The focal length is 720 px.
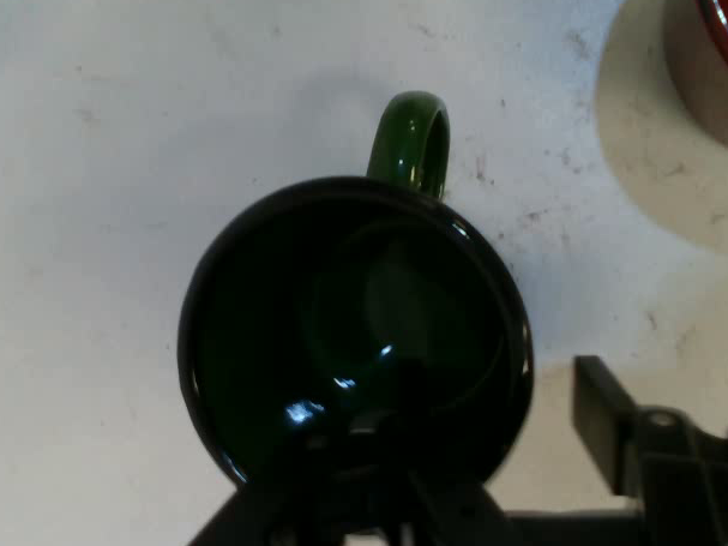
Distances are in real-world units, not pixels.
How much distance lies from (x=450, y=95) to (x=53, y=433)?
20.7cm

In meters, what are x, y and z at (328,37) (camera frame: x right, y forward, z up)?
(-0.013, 0.258, 0.083)

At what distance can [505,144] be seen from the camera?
0.25 metres

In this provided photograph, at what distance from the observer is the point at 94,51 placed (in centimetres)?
28.2

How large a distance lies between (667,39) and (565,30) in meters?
0.03

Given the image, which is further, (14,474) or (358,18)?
(14,474)

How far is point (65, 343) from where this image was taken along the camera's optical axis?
0.29 m

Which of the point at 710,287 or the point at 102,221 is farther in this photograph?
the point at 102,221

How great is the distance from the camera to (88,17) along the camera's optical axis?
0.924 ft

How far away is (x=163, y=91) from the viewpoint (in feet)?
0.91

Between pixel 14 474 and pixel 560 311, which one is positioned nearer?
pixel 560 311

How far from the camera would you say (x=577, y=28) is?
0.24 m

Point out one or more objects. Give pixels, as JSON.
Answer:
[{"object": "green mug", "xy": [346, 334]}]

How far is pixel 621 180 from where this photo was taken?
0.780 ft

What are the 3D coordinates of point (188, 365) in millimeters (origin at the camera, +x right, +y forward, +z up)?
(-43, 179, -23)

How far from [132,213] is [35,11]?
0.09 m

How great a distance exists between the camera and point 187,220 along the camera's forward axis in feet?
0.91

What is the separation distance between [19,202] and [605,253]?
0.740ft
